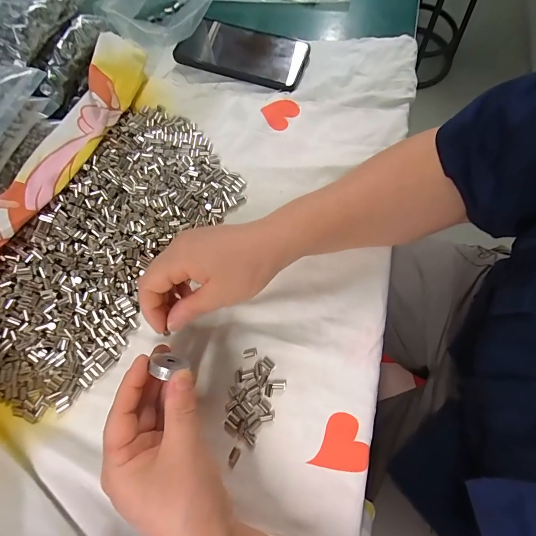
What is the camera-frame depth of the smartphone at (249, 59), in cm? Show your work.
Edge pixels: (178, 43), (302, 74)
Actual size across the view ≈ 16.5 cm
Apparent size = √((302 − 178)² + (74 − 43)²) = 128 px
Focal length ≈ 320 px
Distance from the camera = focal length × actual size / apparent size = 320 × 16.5 / 128 = 41.2 cm
